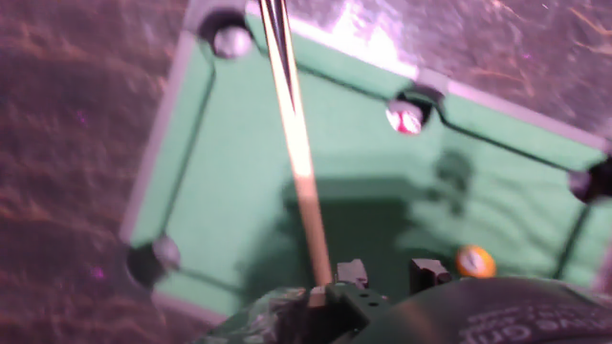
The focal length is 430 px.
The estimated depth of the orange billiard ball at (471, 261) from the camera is twelve inches.
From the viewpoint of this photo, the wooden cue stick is twelve inches away.
